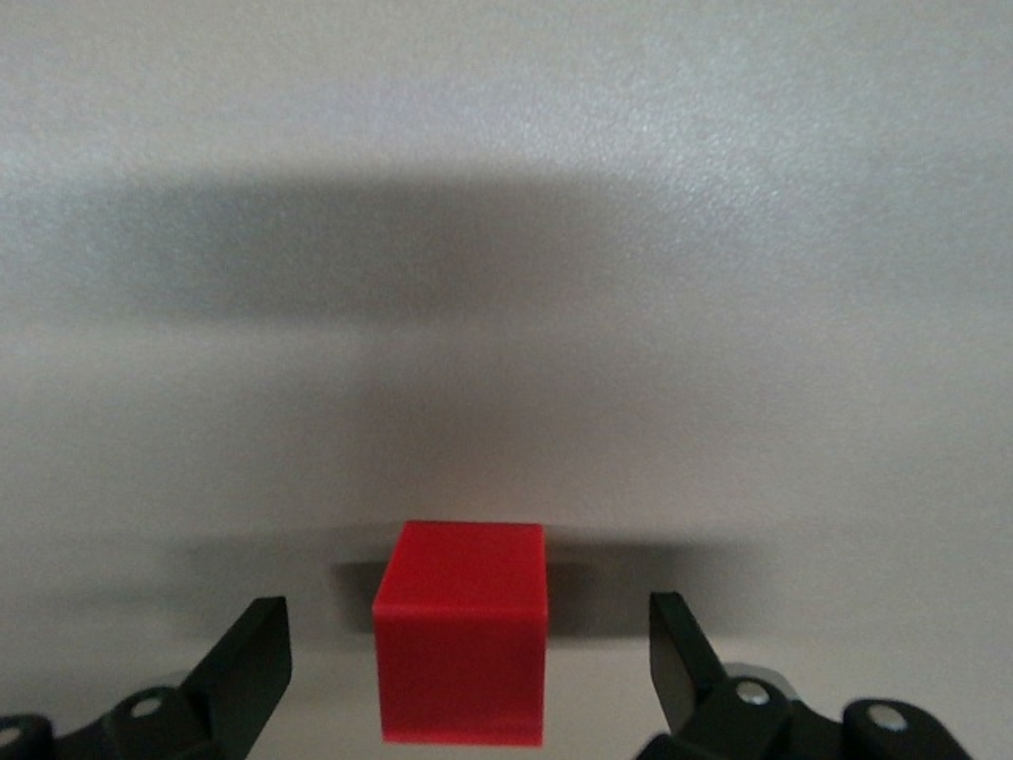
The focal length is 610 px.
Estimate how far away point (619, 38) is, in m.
0.121
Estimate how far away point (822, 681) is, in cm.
16.3
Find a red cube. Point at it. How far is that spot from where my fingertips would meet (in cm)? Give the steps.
Where the fingertips would meet: at (469, 605), depth ≈ 16.4 cm
Red cube: at (464, 654), depth ≈ 12.7 cm
Forward = object depth - fingertip depth = 12.7 - 16.4 = -3.7 cm
Right of the fingertips ≈ 0.1 cm
Down from the fingertips ≈ -0.3 cm
Straight-line distance = √(forward² + right² + down²) = √((-3.7)² + 0.1² + (-0.3)²) = 3.7 cm
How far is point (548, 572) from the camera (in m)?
0.156
